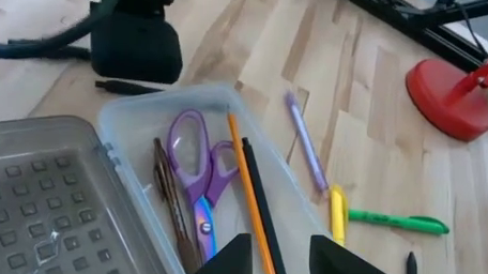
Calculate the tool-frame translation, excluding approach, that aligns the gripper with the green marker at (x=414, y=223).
0.171 m to the right; 0.110 m down
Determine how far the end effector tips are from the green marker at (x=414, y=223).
0.322 m
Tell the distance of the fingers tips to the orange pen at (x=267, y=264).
0.188 m
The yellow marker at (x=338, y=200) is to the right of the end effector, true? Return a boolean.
True
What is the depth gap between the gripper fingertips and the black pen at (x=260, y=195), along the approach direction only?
0.200 m
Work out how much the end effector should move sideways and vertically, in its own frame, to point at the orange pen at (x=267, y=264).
0.004 m to the right; 0.104 m down
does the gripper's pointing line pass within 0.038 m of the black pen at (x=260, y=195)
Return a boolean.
False
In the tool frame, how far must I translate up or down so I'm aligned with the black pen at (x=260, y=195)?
0.059 m down
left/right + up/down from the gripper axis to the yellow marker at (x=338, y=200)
0.080 m to the right; 0.077 m down
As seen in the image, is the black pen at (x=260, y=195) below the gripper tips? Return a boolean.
False
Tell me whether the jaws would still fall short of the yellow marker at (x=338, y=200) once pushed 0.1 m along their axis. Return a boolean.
True
